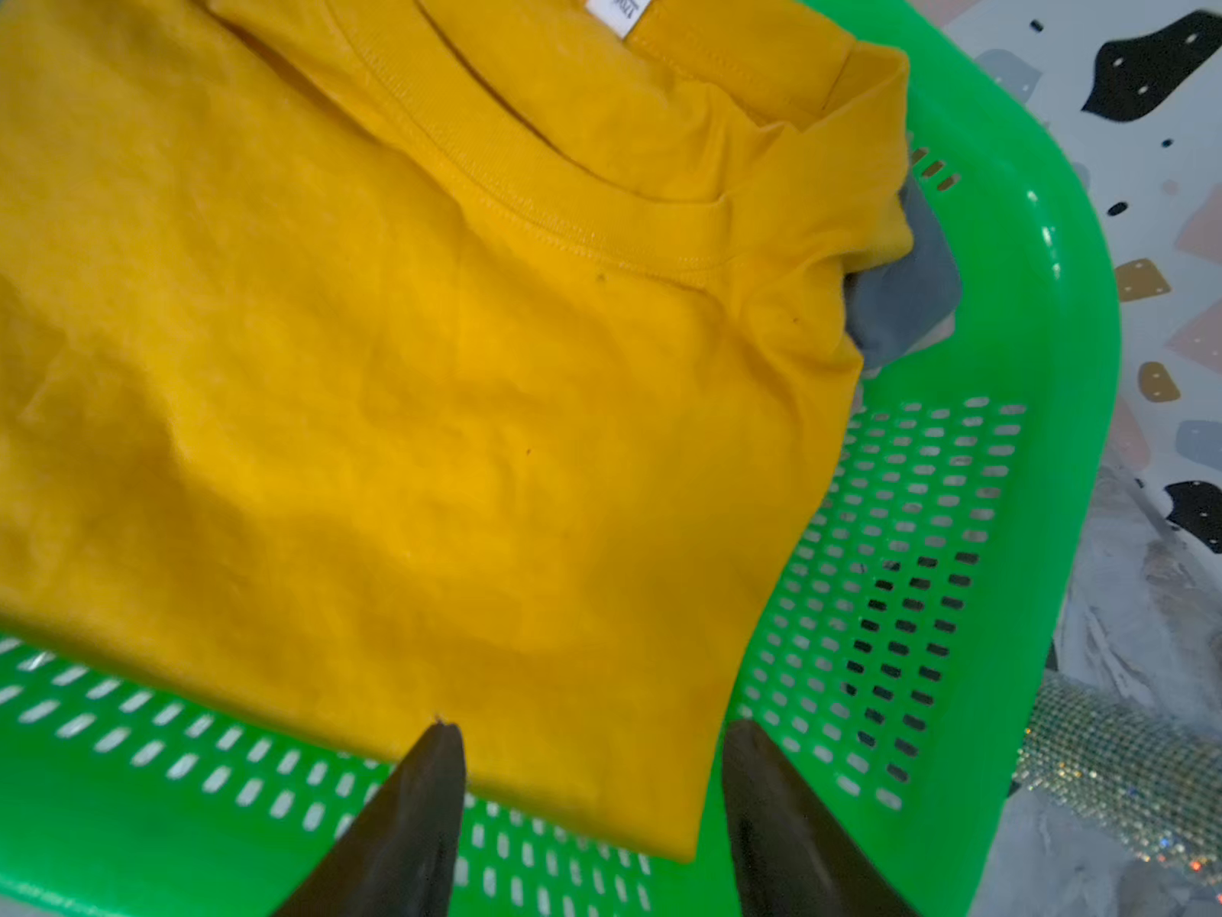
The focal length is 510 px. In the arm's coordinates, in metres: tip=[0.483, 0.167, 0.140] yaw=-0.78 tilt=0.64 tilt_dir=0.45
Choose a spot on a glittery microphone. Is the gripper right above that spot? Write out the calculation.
Glittery microphone: at (1143, 785)
Going straight down, the gripper lands at: (554, 672)
Gap right in the picture ≈ 0.154 m
Gap up in the picture ≈ -0.023 m
Picture right, in the arm's axes = (cos(yaw), sin(yaw)) = (cos(-0.78), sin(-0.78)) = (0.711, -0.703)
Picture up, in the arm's axes = (-sin(yaw), cos(yaw)) = (0.703, 0.711)
Move = gap right × picture right + gap up × picture up = 0.154 × (0.711, -0.703) + (-0.023) × (0.703, 0.711) = (0.093, -0.125) m
New position = tip + move = (0.483, 0.167) + (0.093, -0.125) = (0.576, 0.042) m
Distance to move = √(0.093² + (-0.125)²) = 0.156 m
Lined up (within 0.02 m)? 0.156 ≥ 0.02, so no
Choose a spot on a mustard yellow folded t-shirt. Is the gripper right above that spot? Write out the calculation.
Mustard yellow folded t-shirt: at (349, 357)
Going straight down, the gripper lands at: (554, 672)
Gap right in the picture ≈ -0.059 m
Gap up in the picture ≈ 0.081 m
Picture right, in the arm's axes = (cos(yaw), sin(yaw)) = (cos(-0.78), sin(-0.78)) = (0.711, -0.703)
Picture up, in the arm's axes = (-sin(yaw), cos(yaw)) = (0.703, 0.711)
Move = gap right × picture right + gap up × picture up = -0.059 × (0.711, -0.703) + 0.081 × (0.703, 0.711) = (0.015, 0.099) m
New position = tip + move = (0.483, 0.167) + (0.015, 0.099) = (0.498, 0.266) m
Distance to move = √(0.015² + 0.099²) = 0.100 m
Lined up (within 0.02 m)? 0.100 ≥ 0.02, so no
